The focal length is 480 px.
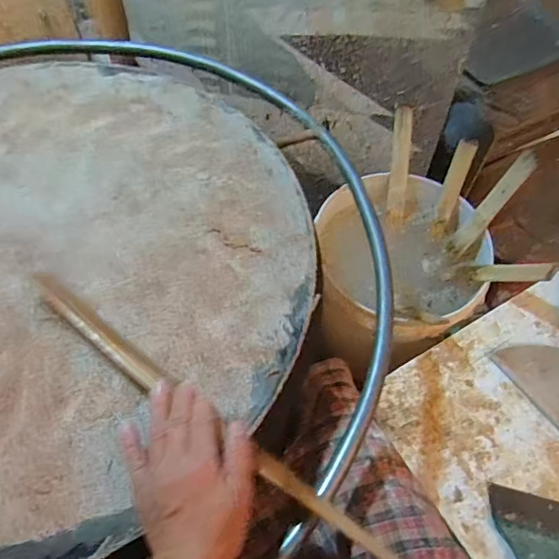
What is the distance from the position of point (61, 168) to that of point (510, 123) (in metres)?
0.986

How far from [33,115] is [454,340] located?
0.646 meters

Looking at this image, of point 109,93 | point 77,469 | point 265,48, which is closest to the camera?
point 77,469

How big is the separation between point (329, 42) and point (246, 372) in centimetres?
64.2

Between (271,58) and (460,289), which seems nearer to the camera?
(460,289)

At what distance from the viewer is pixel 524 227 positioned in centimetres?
167.0

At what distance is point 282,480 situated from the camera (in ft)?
1.268

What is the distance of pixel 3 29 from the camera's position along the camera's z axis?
84.8cm

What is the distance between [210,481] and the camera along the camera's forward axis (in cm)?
36.5

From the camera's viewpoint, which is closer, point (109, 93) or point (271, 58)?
point (109, 93)

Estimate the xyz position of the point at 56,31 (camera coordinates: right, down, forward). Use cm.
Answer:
(-39.6, -44.1, 88.4)

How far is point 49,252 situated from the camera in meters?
0.530

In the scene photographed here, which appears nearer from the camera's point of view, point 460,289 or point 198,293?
point 198,293

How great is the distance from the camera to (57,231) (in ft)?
1.783

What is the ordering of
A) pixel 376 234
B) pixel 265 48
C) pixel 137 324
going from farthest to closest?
pixel 265 48
pixel 376 234
pixel 137 324

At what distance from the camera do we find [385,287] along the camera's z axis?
54.7cm

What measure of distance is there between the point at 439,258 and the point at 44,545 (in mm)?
674

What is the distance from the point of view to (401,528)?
457 mm

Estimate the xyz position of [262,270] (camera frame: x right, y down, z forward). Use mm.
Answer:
(-18, -9, 523)

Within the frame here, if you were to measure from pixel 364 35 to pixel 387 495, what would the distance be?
28.41 inches

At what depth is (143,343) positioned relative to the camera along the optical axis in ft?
1.560

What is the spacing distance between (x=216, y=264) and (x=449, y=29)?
0.571 metres

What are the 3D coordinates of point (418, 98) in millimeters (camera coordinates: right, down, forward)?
(252, -327, 877)
